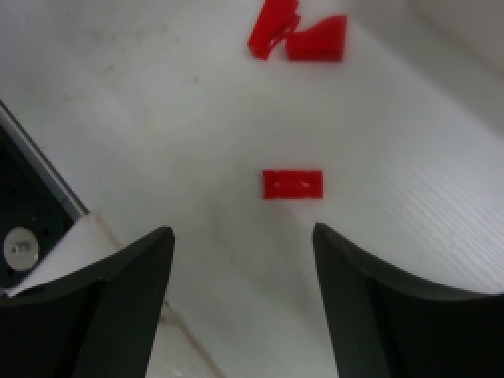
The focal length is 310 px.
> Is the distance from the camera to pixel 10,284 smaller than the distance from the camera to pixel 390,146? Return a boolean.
false
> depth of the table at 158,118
203 millimetres
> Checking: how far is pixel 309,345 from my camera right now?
175 millimetres
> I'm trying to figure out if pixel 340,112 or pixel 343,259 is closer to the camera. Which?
pixel 343,259
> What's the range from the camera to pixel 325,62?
180 millimetres
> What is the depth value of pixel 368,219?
171 millimetres
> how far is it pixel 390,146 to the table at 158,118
143 millimetres
